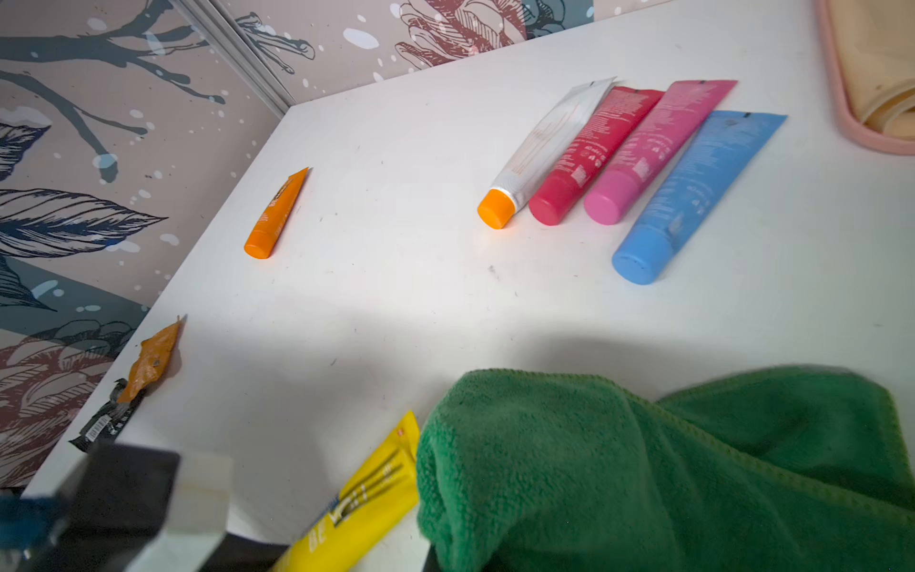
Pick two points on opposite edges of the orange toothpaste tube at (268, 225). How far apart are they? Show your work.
True span ≈ 12.9 cm
Edge pixels: (253, 257), (294, 174)
Span in the image = √((294 − 253)² + (257 − 174)²) = 93 px
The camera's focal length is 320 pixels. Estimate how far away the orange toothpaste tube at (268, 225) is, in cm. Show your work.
Depth = focal length × true span ÷ span in the image = 320 × 12.9 ÷ 93 = 44.4 cm
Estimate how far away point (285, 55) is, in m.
0.593
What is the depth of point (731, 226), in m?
0.199
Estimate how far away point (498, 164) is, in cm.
30.8
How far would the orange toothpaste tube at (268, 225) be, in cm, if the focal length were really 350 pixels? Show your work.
Depth = focal length × true span ÷ span in the image = 350 × 12.9 ÷ 93 = 48.5 cm
